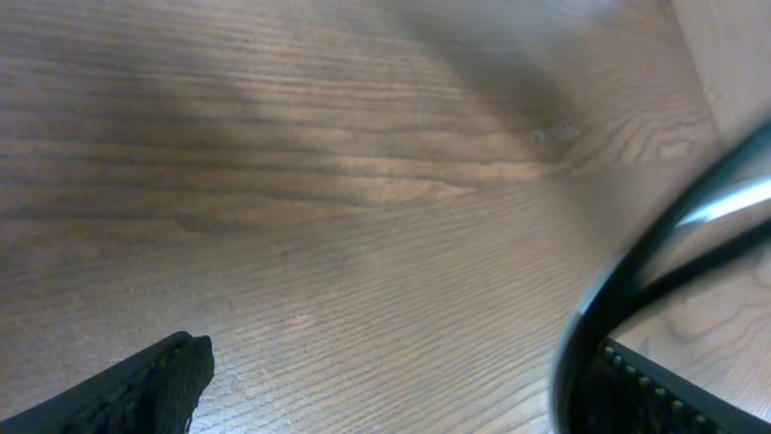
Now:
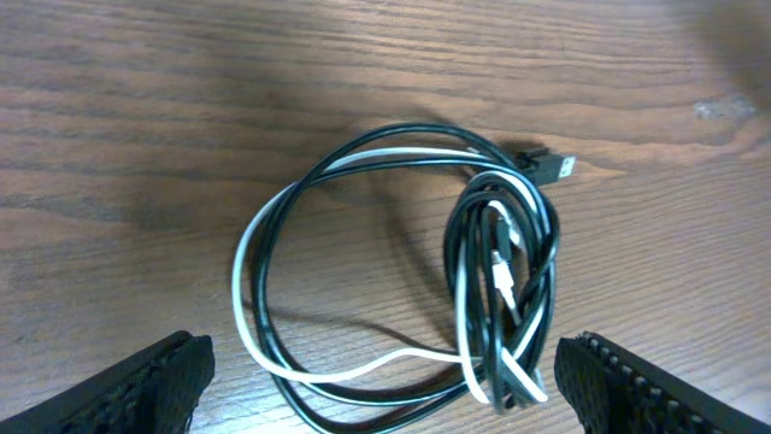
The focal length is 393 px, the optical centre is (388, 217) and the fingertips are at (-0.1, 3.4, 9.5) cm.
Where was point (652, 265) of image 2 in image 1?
[503, 268]
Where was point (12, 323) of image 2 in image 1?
out of view
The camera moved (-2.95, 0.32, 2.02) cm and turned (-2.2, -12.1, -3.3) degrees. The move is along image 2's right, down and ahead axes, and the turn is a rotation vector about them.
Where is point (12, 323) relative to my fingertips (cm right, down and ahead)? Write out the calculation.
Match in image 1: out of view, so can't triangulate
Depth ~ 13.9 cm
Right of the camera ~ -13.5 cm
Down from the camera ~ 3.8 cm
Offset = (right, down, depth) - fingertips = (-13.5, 3.8, 13.9) - (-0.1, 3.4, 9.5) = (-13.4, 0.4, 4.4) cm
If I closed now, would that point be between the fingertips? no
